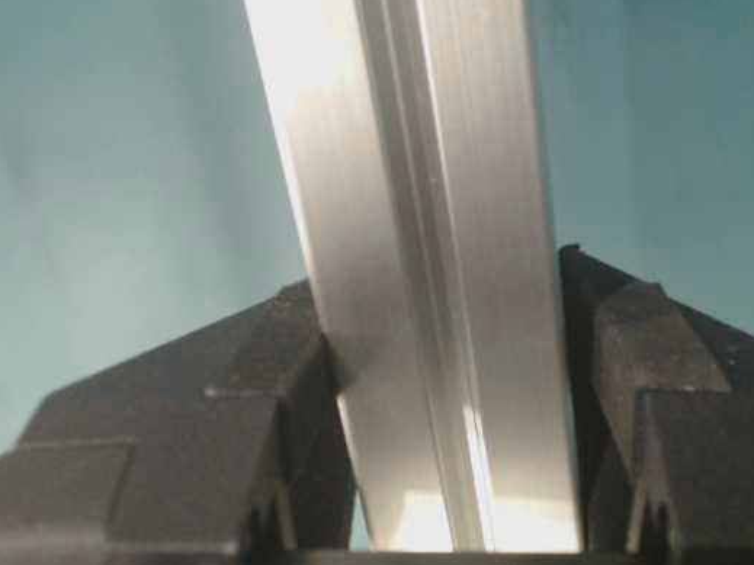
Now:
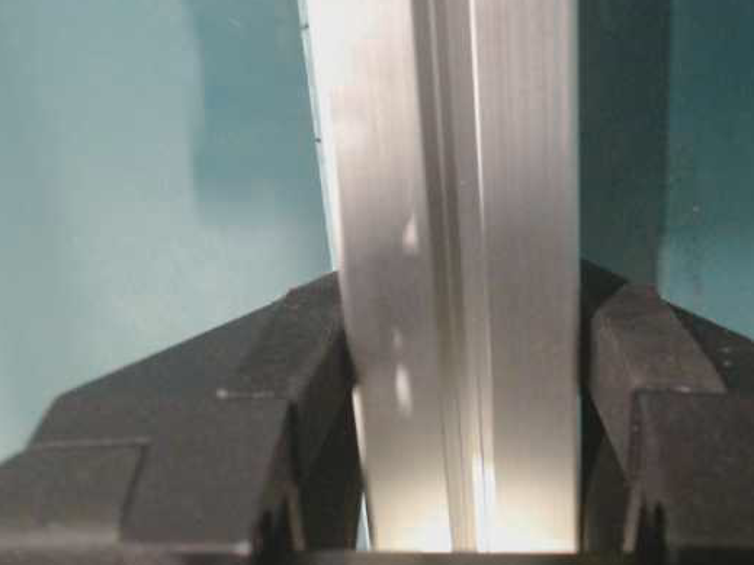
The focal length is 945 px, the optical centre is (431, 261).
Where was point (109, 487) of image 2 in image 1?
on the gripper
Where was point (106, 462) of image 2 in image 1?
on the gripper
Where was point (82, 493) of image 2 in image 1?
on the gripper
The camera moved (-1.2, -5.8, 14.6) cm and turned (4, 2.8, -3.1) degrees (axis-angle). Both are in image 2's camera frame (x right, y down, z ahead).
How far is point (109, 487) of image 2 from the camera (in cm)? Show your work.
Same point in image 1: it moves with the camera, so can't triangulate
Estimated depth ≈ 7.9 cm
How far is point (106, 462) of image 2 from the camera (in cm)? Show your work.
Same point in image 1: it moves with the camera, so can't triangulate
Estimated depth ≈ 8.2 cm
